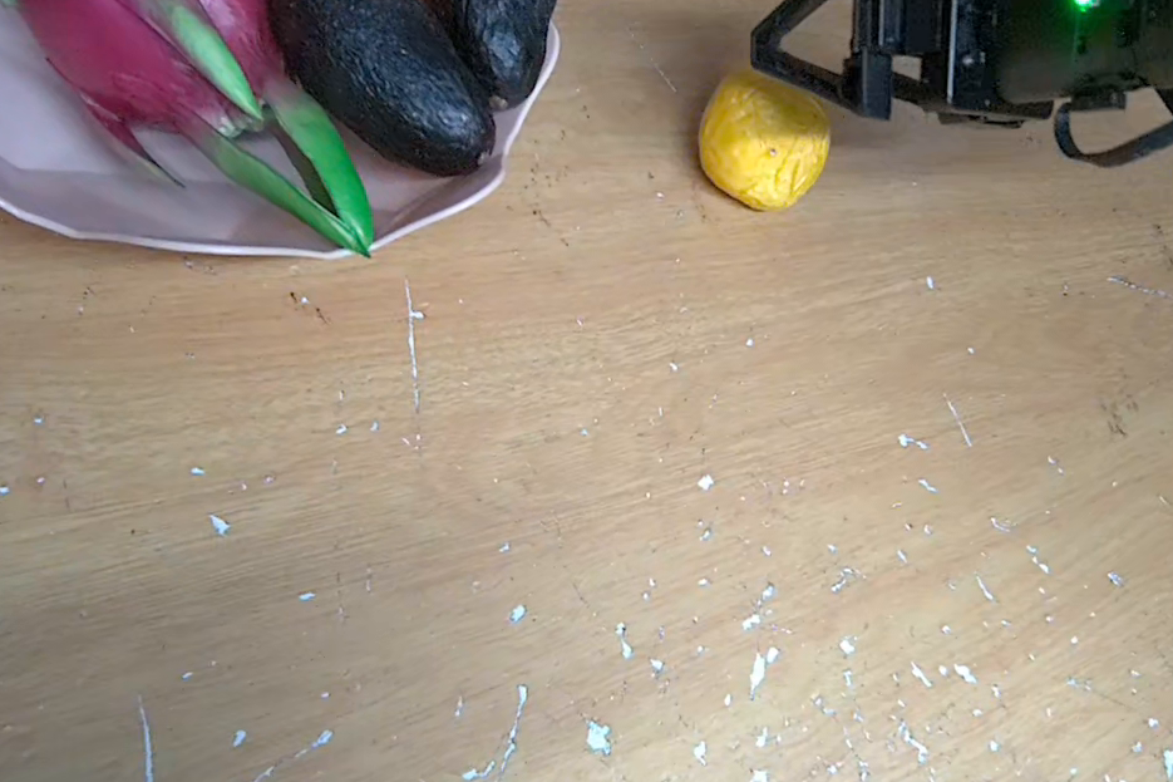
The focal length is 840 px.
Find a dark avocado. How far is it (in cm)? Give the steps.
Pixel: (369, 54)
Edge pixels: (330, 112), (429, 13)
Span in the image = sqrt((429 - 330)**2 + (112 - 13)**2) = 140 px
Physical span ~ 4.7 cm
Distance = focal length * physical span / span in the image = 840 * 4.7 / 140 = 28.2 cm
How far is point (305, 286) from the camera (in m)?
0.341
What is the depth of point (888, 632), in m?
0.378
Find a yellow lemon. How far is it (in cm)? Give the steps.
Pixel: (763, 127)
Edge pixels: (704, 113), (820, 171)
Span in the image = sqrt((820 - 704)**2 + (171 - 113)**2) = 130 px
Physical span ~ 6.5 cm
Distance = focal length * physical span / span in the image = 840 * 6.5 / 130 = 42.0 cm
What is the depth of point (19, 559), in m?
0.265
